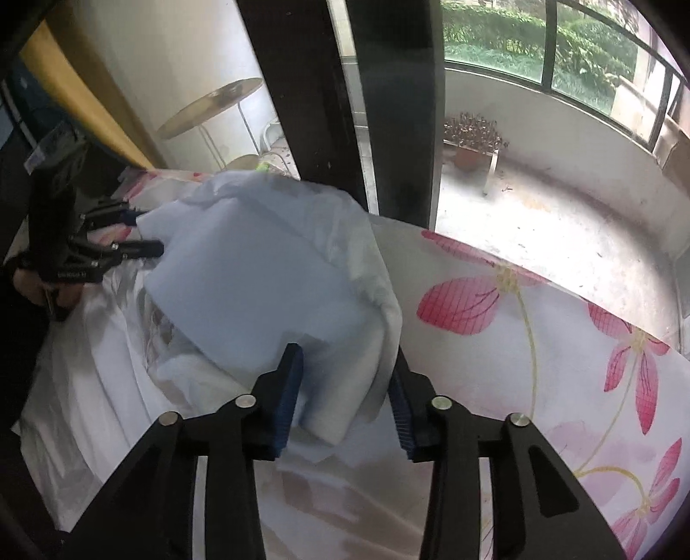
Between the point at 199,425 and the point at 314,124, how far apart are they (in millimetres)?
212

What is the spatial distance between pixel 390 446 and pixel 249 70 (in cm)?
185.4

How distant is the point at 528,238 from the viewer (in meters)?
0.942

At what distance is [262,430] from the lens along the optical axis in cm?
6.9

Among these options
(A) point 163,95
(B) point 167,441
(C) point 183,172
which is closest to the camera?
(B) point 167,441

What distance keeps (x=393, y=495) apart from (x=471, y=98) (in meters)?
1.528

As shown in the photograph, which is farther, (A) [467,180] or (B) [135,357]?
(A) [467,180]

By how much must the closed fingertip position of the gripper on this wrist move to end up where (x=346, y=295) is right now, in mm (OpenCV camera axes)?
(1, -33, 6)

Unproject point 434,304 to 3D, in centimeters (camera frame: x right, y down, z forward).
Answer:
(4.7, 0.9, 13.3)

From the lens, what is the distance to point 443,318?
0.128 m

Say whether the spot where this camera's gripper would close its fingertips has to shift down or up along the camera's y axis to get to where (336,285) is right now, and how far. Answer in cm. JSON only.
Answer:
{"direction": "up", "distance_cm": 3.8}

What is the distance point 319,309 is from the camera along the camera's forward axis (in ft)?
0.439

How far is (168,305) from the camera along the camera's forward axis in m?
0.149

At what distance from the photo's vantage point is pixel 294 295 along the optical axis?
0.463ft

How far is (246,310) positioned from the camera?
0.143m

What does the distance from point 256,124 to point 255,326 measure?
1.743 m

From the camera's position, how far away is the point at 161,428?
5.8 centimetres

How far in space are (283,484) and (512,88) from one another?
152.6cm

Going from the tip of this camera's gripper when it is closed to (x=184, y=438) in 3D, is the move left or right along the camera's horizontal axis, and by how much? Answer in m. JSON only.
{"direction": "left", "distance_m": 0.049}

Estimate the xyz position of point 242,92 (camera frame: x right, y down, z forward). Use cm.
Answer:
(-34.8, -67.2, 69.0)

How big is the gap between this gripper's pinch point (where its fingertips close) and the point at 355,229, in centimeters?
7.3

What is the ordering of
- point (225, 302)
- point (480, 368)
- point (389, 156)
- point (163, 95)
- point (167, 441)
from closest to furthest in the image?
point (167, 441)
point (480, 368)
point (225, 302)
point (389, 156)
point (163, 95)

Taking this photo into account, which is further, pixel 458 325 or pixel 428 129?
pixel 428 129

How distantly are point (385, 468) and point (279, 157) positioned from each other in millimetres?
1728

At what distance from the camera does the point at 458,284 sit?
13.6 cm

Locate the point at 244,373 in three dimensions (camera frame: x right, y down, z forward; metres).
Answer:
(-0.051, 0.045, 0.128)

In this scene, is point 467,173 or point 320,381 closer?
point 320,381
